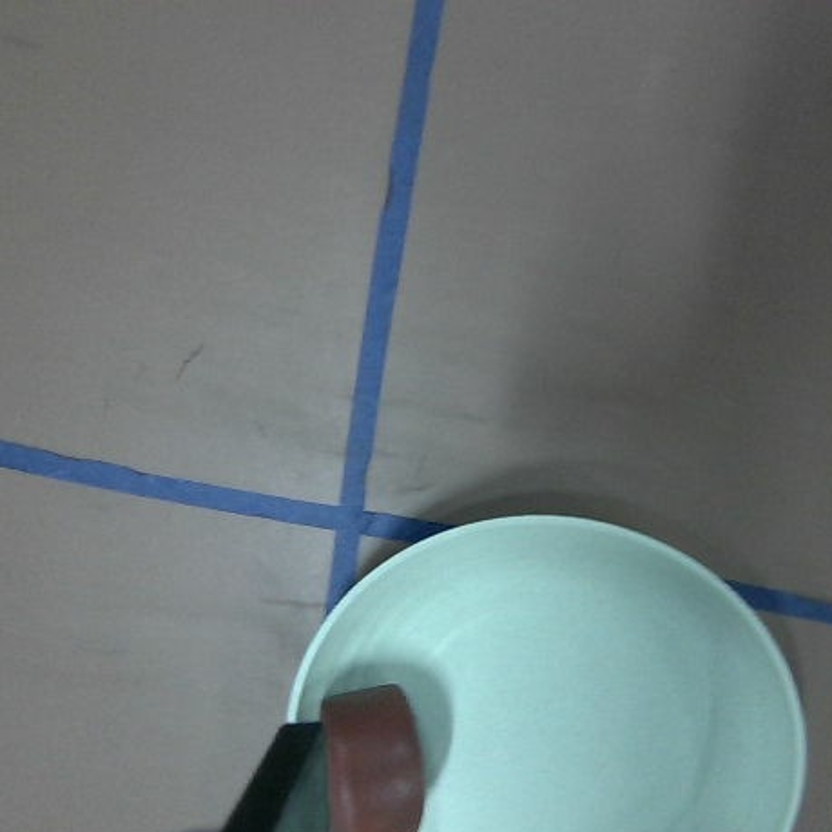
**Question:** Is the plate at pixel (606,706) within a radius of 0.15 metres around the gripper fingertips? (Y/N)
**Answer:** N

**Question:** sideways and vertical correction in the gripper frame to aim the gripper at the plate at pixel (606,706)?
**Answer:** 0.025 metres to the right / 0.070 metres down

